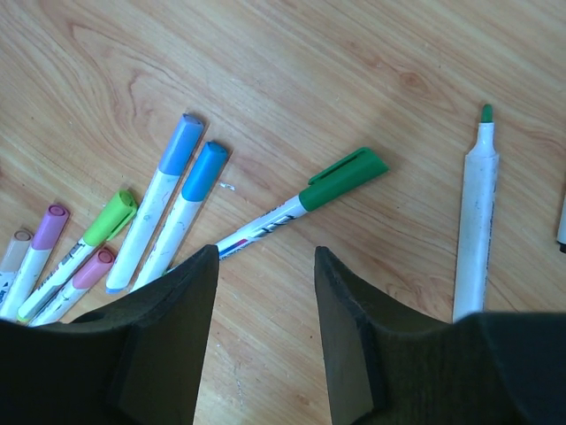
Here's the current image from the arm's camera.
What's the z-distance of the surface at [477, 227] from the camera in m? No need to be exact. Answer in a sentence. The camera sees the surface at [477, 227] at a depth of 0.15 m.
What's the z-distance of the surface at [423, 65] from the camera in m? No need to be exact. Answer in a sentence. The camera sees the surface at [423, 65] at a depth of 0.14 m.
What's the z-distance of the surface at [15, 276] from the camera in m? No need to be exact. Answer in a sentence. The camera sees the surface at [15, 276] at a depth of 0.23 m.
